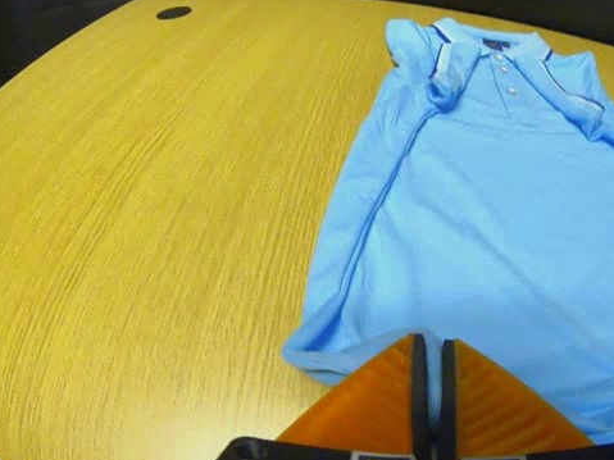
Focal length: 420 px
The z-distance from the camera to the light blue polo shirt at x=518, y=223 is 238 millimeters.
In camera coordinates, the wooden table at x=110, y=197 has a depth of 276 millimeters.
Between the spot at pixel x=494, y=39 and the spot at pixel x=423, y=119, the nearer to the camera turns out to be the spot at pixel x=423, y=119.
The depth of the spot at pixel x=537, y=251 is 222 millimeters.
